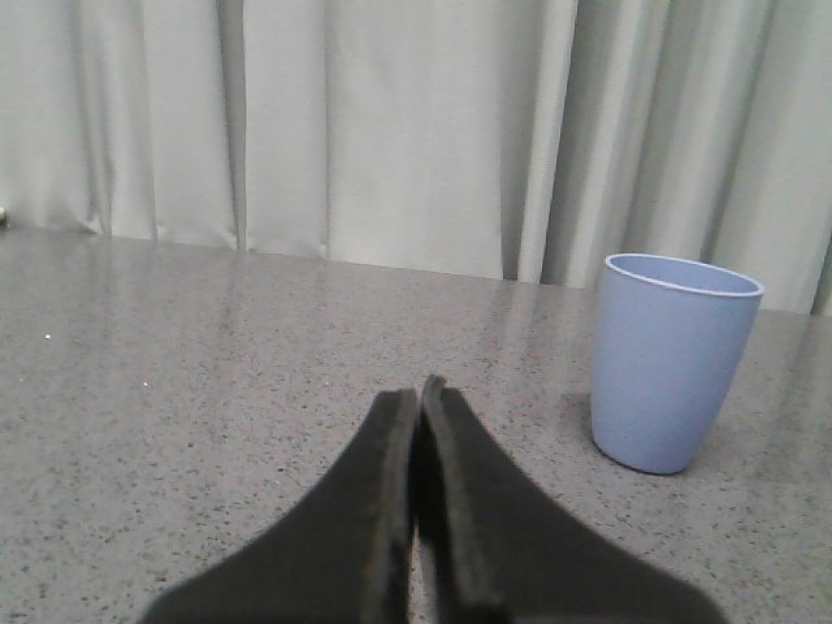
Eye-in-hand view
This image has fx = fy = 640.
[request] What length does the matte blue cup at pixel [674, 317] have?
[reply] about 11.9 centimetres
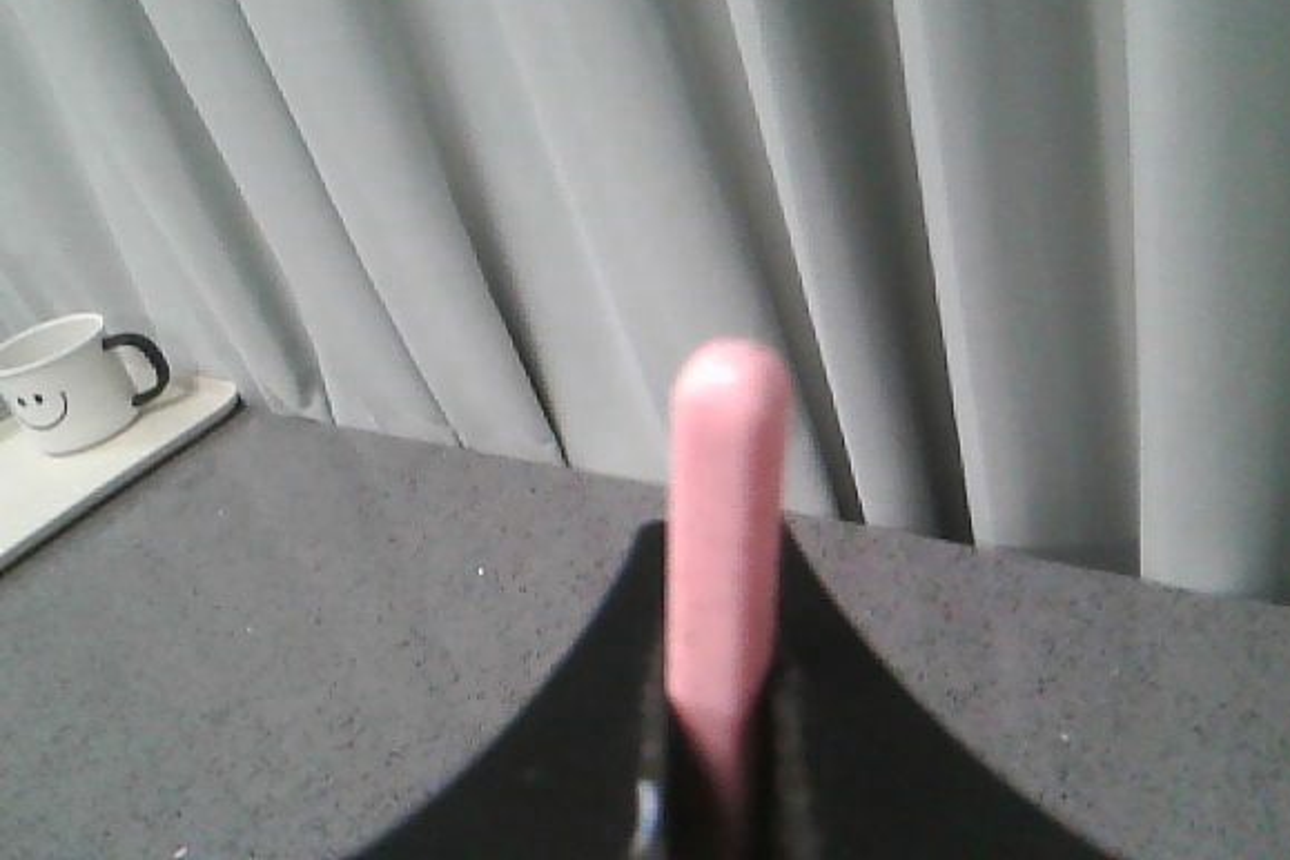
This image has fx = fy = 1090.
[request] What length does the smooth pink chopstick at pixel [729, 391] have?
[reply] about 3.3 centimetres
